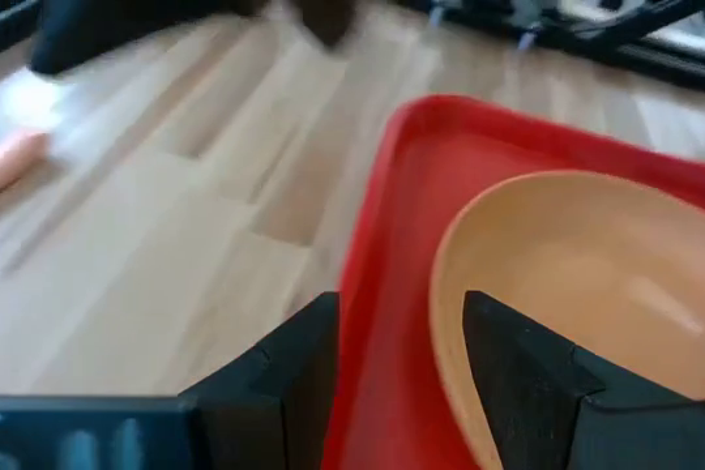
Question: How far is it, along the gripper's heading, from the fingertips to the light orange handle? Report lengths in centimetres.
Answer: around 14.9cm

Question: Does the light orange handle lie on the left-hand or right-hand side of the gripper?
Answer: left

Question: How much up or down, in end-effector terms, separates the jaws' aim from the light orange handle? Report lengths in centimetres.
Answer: up 1.4cm

